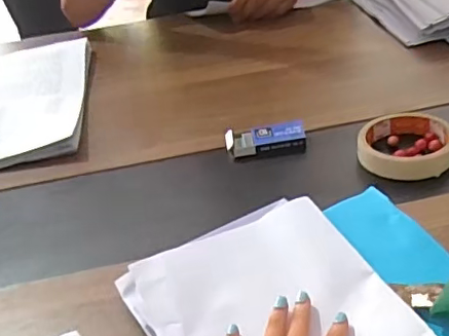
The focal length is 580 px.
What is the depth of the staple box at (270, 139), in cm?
57.9
